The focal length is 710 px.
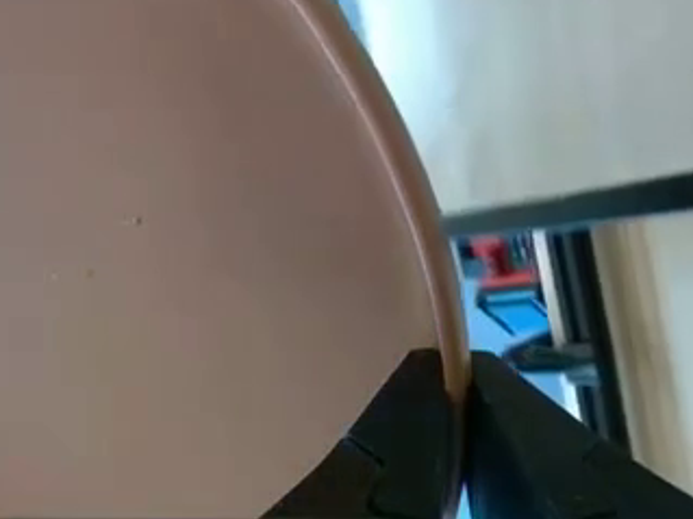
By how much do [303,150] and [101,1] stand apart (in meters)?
0.04

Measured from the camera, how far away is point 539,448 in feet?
0.23

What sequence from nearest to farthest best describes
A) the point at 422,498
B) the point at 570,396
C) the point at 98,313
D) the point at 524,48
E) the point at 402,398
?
the point at 422,498, the point at 402,398, the point at 98,313, the point at 524,48, the point at 570,396

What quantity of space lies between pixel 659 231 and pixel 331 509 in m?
0.38

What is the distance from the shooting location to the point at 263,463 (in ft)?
0.44

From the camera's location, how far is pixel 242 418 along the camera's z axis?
0.430 ft

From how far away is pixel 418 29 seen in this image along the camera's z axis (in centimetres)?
30.7

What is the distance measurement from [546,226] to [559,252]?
21.6 cm

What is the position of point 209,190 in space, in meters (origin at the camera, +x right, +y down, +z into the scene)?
(-0.022, -0.011, 0.115)

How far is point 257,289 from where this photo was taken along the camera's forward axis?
0.12m

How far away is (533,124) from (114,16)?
191 mm

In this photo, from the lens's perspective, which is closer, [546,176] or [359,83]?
[359,83]

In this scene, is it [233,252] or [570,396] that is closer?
[233,252]

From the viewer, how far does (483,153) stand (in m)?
0.29

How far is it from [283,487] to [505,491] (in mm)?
68

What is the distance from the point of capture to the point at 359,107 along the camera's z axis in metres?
0.09

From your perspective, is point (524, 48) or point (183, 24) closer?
point (183, 24)

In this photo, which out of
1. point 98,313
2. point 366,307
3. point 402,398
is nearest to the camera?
point 402,398

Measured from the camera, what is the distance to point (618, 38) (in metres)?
0.23

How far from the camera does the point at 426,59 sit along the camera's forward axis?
1.002 feet

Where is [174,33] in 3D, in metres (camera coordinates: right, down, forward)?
(-0.025, -0.033, 0.106)

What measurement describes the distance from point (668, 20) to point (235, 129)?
0.552 ft

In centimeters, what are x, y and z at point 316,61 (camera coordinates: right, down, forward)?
(-0.4, -2.7, 9.8)
